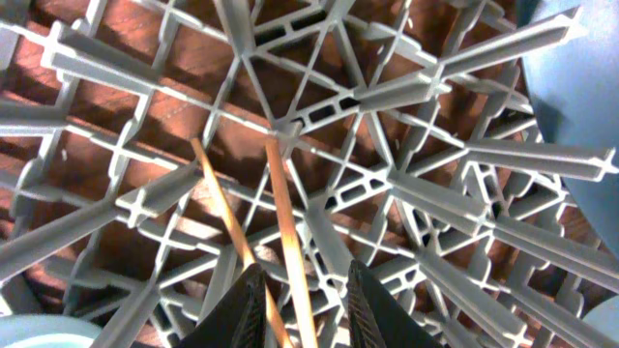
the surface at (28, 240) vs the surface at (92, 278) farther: The surface at (92, 278).
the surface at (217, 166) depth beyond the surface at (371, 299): 11.8 cm.
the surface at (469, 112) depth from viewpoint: 20.2 cm.
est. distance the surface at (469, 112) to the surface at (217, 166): 16.3 cm.
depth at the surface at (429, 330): 20.4 cm.
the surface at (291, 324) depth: 19.0 cm.
